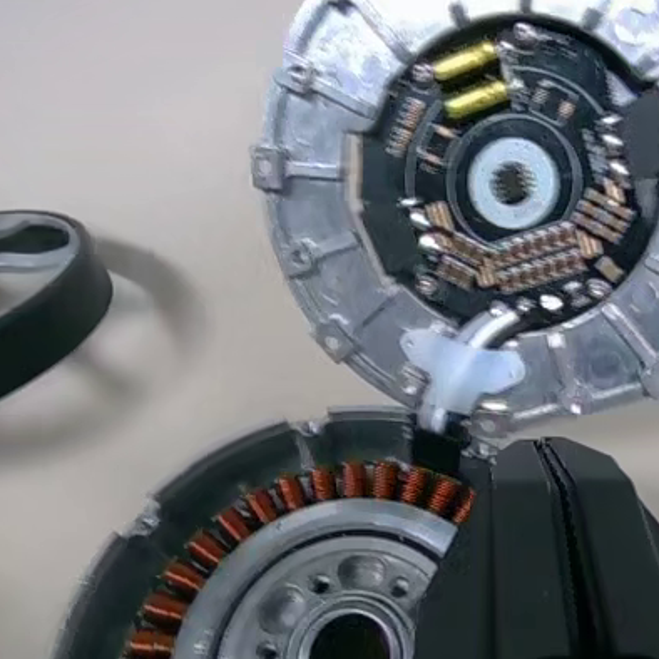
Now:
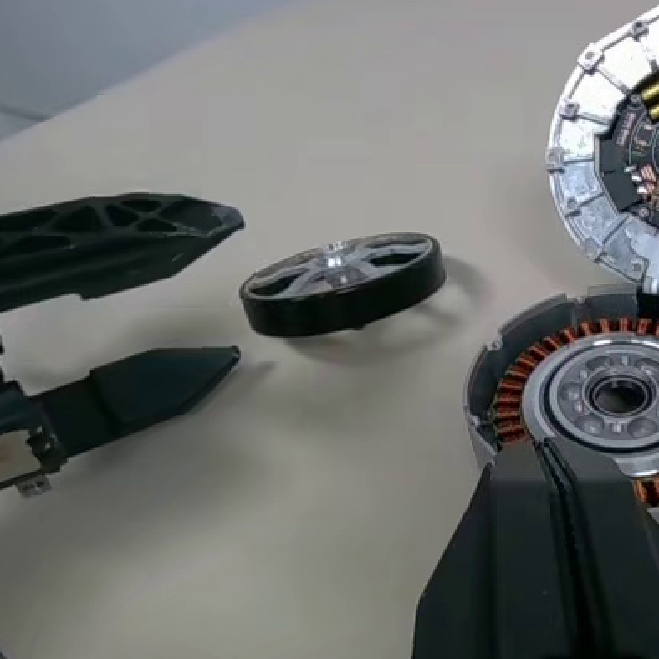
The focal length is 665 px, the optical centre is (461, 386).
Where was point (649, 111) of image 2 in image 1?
[447, 101]
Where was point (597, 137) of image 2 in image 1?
[352, 137]
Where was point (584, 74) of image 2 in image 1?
[328, 9]
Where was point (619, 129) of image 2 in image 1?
[392, 126]
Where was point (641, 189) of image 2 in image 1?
[427, 241]
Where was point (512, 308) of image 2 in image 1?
[231, 375]
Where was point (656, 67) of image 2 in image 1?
[464, 19]
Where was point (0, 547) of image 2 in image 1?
out of view
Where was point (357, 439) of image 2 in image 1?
out of view
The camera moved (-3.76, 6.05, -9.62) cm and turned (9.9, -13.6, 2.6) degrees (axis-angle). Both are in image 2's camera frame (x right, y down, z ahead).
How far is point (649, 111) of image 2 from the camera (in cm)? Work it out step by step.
In image 1: (447, 101)
Lens distortion: small
With the camera's turn undone = (447, 101) rotated by (-9.9, 13.6, -2.6) degrees = (594, 222)
Disparity in y = 222 - 111 = 111 px
Pixels from centre = 222 - 386 = -164 px
Depth = (focal length × move down - pixels from centre × move ahead) / disparity = (665 × 6.05 - (-164) × (-9.62)) / 111 = (4023.25 - 1577.68) / 111 = 2445.57 / 111 = 22.0 cm
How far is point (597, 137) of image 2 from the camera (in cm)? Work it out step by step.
In image 1: (352, 137)
Lens distortion: small
With the camera's turn undone = (352, 137) rotated by (-9.9, 13.6, -2.6) degrees = (505, 265)
Disparity in y = 265 - 137 = 128 px
Pixels from centre = 265 - 386 = -121 px
Depth = (focal length × move down - pixels from centre × move ahead) / disparity = (665 × 6.05 - (-121) × (-9.62)) / 128 = (4023.25 - 1164.02) / 128 = 2859.23 / 128 = 22.3 cm
